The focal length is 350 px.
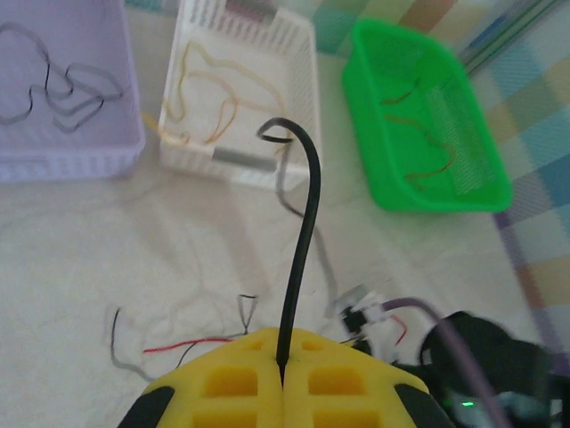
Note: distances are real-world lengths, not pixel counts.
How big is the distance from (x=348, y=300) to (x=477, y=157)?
486 millimetres

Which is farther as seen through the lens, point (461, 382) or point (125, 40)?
point (125, 40)

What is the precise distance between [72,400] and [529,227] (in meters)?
0.83

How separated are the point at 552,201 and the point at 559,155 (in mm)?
89

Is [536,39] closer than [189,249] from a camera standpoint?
No

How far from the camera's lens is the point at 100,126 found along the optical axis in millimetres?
445

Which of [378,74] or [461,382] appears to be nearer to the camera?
[461,382]

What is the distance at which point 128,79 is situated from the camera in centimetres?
41.2

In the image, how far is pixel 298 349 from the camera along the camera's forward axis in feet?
0.26

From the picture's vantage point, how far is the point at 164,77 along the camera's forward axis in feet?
1.70

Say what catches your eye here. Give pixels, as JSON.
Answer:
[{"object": "black cable", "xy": [306, 223]}]

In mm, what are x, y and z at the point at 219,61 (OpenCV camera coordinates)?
(-99, -251, 568)

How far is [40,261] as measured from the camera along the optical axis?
365 millimetres

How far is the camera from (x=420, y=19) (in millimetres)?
687

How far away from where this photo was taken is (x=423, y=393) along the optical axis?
61 millimetres

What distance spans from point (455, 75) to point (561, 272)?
436 mm

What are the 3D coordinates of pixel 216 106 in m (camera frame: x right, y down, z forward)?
(-0.096, -0.165, 0.532)

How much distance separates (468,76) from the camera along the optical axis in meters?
0.83
